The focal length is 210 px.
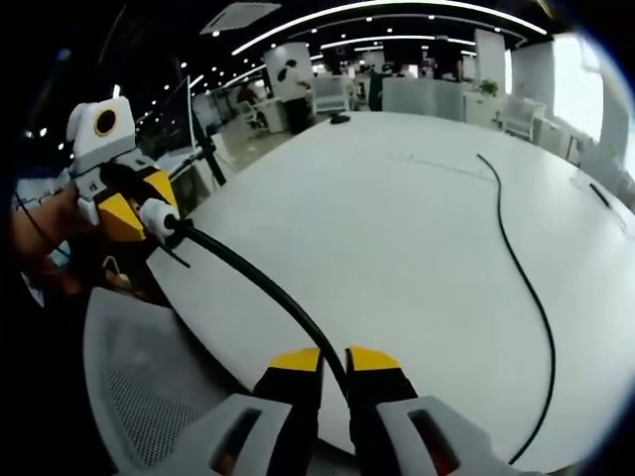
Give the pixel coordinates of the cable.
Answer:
[260, 281]

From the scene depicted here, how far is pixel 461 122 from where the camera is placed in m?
0.759

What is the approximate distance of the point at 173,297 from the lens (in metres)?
0.313

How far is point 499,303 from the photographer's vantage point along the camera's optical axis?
0.654ft

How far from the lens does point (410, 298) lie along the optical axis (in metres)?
0.241

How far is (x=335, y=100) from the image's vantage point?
92.27 inches

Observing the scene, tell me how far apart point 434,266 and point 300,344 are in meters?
0.205

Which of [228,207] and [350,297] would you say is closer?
[350,297]

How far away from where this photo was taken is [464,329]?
0.194 m

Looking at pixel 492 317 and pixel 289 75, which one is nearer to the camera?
pixel 492 317

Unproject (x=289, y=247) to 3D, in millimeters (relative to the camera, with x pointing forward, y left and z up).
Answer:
(346, 62, -2)

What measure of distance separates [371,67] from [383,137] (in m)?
5.281

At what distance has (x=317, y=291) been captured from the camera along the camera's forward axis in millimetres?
277

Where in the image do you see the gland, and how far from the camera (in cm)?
[160, 219], 8.7 cm

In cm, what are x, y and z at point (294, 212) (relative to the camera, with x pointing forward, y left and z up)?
(41.2, 6.5, 6.6)

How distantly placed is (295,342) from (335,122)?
0.939 meters

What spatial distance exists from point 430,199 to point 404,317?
24.9 centimetres

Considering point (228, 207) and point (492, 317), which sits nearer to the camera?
point (492, 317)

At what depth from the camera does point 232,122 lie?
4232 mm
